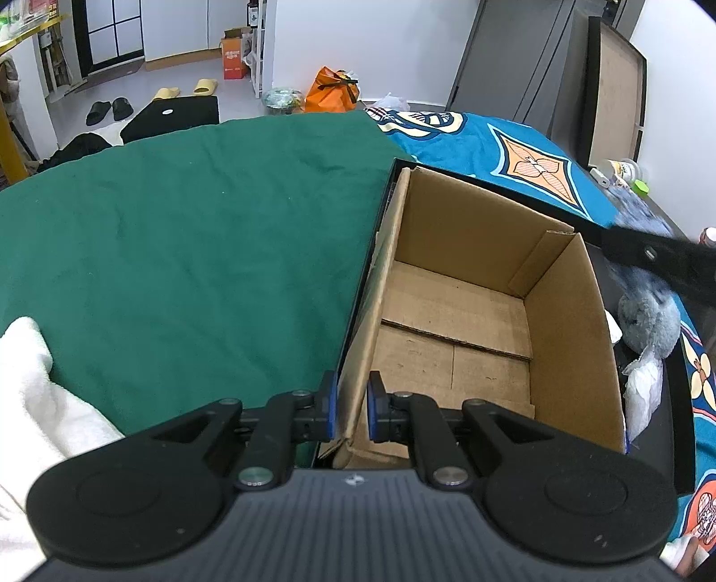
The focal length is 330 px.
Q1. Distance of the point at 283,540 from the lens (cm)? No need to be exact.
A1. 4cm, roughly.

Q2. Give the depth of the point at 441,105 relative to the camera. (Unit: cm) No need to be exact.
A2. Depth: 151cm.

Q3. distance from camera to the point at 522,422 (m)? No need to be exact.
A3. Close to 0.08m.

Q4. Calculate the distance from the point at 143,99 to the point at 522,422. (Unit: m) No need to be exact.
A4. ~2.12m

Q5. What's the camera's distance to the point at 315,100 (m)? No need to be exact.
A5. The depth is 1.13m.

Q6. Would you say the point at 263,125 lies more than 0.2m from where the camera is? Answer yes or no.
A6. Yes

